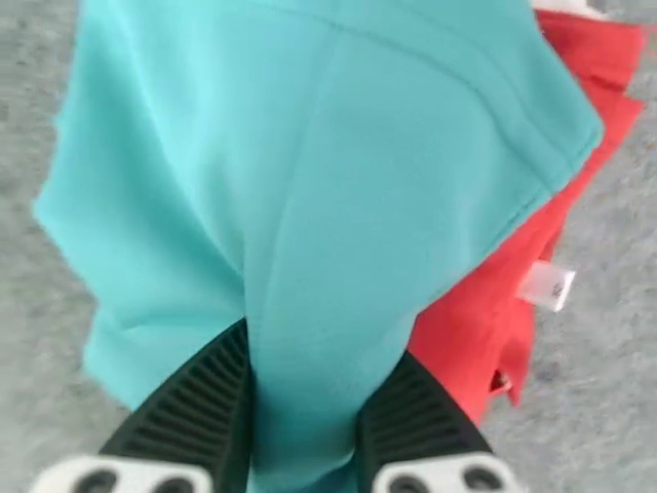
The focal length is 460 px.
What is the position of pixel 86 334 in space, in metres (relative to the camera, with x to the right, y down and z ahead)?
(-0.121, 0.042, 0.223)

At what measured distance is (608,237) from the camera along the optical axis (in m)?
0.222

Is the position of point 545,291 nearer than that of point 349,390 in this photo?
No

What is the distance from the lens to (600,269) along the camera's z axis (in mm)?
226

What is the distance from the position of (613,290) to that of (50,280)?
0.884 ft

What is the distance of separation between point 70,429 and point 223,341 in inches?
6.98

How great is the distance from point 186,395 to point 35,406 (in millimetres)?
190

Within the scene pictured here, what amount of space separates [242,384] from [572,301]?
18.9 centimetres

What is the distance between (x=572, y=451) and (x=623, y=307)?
8.4 cm

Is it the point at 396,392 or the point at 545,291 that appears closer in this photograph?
the point at 396,392

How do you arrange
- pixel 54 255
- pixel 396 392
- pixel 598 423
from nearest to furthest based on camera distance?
1. pixel 396 392
2. pixel 54 255
3. pixel 598 423

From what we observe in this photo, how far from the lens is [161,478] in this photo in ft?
0.235

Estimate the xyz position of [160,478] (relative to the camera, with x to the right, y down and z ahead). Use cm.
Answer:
(-2.7, 3.6, 7.2)

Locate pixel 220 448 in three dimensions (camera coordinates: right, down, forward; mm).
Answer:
(-21, 36, 83)

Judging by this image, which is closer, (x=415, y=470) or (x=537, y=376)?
(x=415, y=470)

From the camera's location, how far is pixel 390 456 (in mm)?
82

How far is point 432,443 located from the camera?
85 millimetres

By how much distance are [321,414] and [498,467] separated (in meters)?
0.039

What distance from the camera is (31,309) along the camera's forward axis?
219mm

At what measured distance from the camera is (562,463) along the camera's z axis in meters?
0.253

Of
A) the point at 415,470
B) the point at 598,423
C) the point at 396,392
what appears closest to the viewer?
the point at 415,470

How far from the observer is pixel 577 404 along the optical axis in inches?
9.65

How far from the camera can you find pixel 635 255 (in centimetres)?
22.5
